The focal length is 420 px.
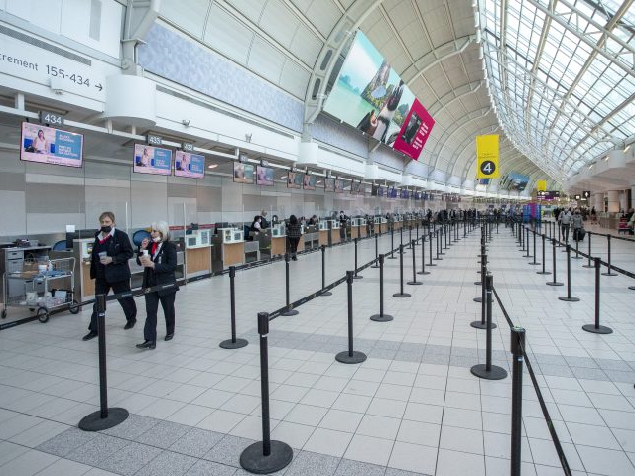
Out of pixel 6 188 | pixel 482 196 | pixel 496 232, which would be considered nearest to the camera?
pixel 6 188

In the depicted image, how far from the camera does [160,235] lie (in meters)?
5.45

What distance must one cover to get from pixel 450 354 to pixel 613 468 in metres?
2.29

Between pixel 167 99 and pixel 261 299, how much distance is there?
480 cm

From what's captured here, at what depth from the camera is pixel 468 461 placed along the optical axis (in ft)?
9.57

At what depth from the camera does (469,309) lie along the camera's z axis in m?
7.37

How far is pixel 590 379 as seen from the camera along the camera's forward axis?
14.1 ft

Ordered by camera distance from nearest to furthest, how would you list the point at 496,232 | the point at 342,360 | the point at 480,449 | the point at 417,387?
the point at 480,449, the point at 417,387, the point at 342,360, the point at 496,232

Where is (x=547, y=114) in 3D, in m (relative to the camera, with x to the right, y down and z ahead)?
(17.63, -9.49, 32.65)

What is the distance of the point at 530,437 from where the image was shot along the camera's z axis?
322 cm

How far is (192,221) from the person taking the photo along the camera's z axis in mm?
14525

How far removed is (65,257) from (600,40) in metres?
18.4

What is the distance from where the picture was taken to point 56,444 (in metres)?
3.20

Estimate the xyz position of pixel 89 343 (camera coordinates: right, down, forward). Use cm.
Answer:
(-312, 145, 567)

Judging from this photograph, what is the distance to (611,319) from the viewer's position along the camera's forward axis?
6.54 metres

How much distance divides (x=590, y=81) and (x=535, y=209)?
76.5 ft

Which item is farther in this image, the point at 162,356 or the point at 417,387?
the point at 162,356

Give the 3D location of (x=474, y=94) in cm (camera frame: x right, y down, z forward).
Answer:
(1309, -1195, 3529)

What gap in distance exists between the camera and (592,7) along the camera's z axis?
14741mm

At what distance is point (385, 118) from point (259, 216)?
10.5 metres

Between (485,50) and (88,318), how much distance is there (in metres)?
26.2

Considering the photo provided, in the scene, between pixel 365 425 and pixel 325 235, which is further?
pixel 325 235
